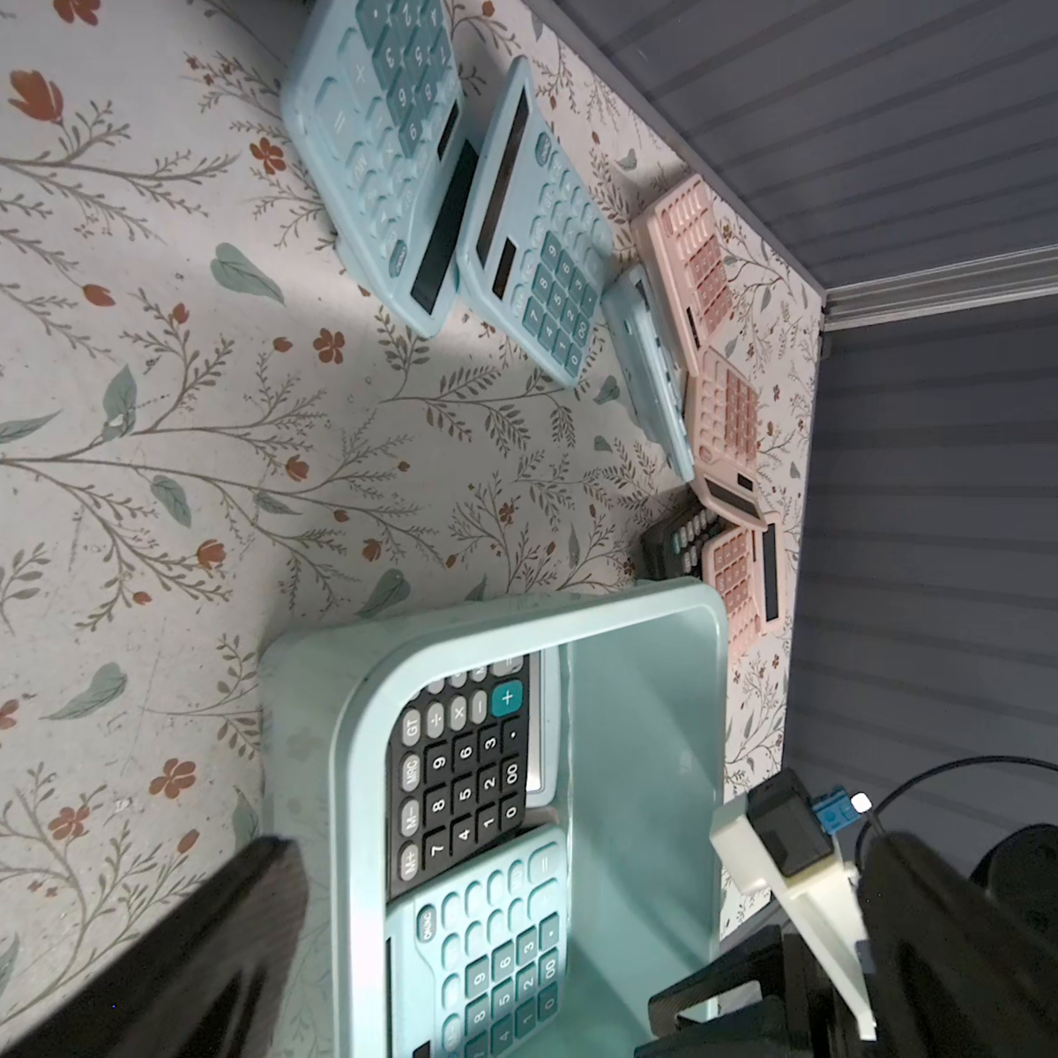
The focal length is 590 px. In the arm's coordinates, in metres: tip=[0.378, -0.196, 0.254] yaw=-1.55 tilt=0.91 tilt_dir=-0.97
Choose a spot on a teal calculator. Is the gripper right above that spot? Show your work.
Teal calculator: at (479, 931)
Going straight down, the gripper lands at: (169, 645)
Gap right in the image: about 0.134 m
Gap up in the image: about -0.164 m
Image right, in the arm's axes = (cos(yaw), sin(yaw)) = (cos(-1.55), sin(-1.55)) = (0.021, -1.000)
Image up, in the arm's axes = (-sin(yaw), cos(yaw)) = (1.000, 0.021)
Move = gap right * image right + gap up * image up = 0.134 * (0.021, -1.000) + (-0.164) * (1.000, 0.021) = (-0.161, -0.137) m
New position = tip + move = (0.378, -0.196) + (-0.161, -0.137) = (0.217, -0.333) m
Distance to move = sqrt((-0.161)^2 + (-0.137)^2) = 0.211 m
Lined up (within 0.02 m)? 0.211 >= 0.02, so no
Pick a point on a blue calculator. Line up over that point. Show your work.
Blue calculator: at (537, 233)
Going straight down, the gripper lands at: (169, 645)
Gap right in the image: about 0.180 m
Gap up in the image: about 0.210 m
Image right, in the arm's axes = (cos(yaw), sin(yaw)) = (cos(-1.55), sin(-1.55)) = (0.021, -1.000)
Image up, in the arm's axes = (-sin(yaw), cos(yaw)) = (1.000, 0.021)
Move = gap right * image right + gap up * image up = 0.180 * (0.021, -1.000) + 0.210 * (1.000, 0.021) = (0.214, -0.176) m
New position = tip + move = (0.378, -0.196) + (0.214, -0.176) = (0.592, -0.372) m
Distance to move = sqrt(0.214^2 + (-0.176)^2) = 0.277 m
Lined up before the move (within 0.02 m)? 0.277 >= 0.02, so no
